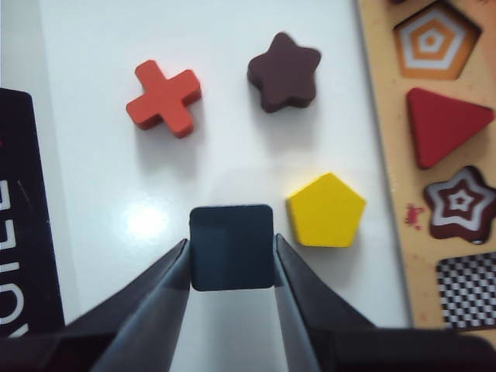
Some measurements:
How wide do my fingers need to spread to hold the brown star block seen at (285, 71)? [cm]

About 3.0 cm, judging by the image.

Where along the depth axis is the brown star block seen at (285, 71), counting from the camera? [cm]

I'd estimate 15.9 cm.

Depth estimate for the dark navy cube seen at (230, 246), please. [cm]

I'd say 13.2 cm.

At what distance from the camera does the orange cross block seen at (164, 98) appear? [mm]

Around 154 mm.

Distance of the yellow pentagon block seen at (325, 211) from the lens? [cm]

The yellow pentagon block seen at (325, 211) sits about 15.8 cm away.

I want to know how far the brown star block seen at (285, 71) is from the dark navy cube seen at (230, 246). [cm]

Around 8.2 cm.

